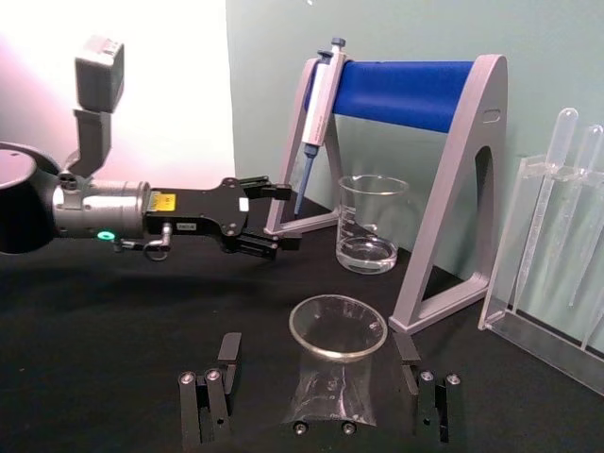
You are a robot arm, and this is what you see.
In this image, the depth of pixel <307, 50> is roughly 70.1 cm.
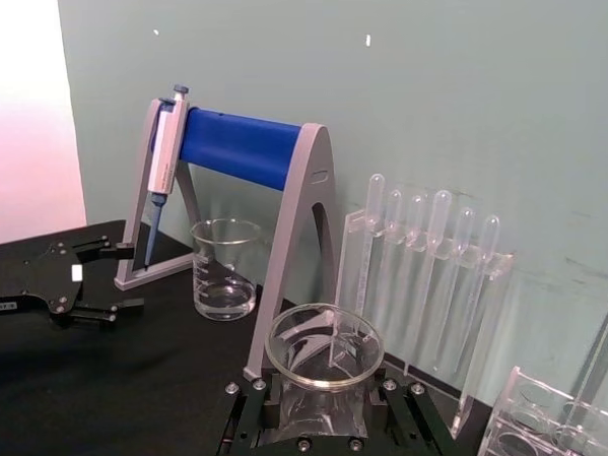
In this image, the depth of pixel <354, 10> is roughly 42.7 cm.
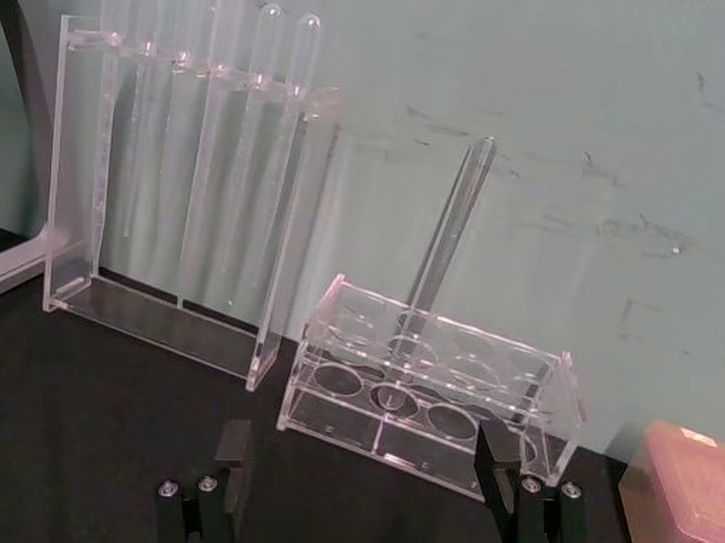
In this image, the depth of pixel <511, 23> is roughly 31.0 cm.
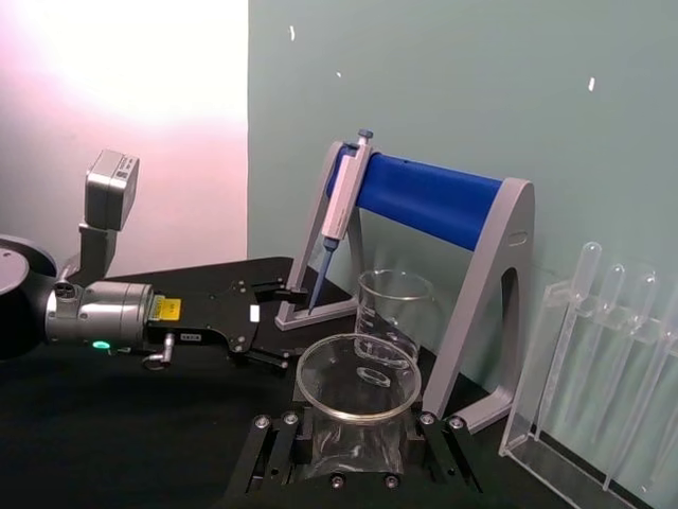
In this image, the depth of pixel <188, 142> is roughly 99.8 cm.
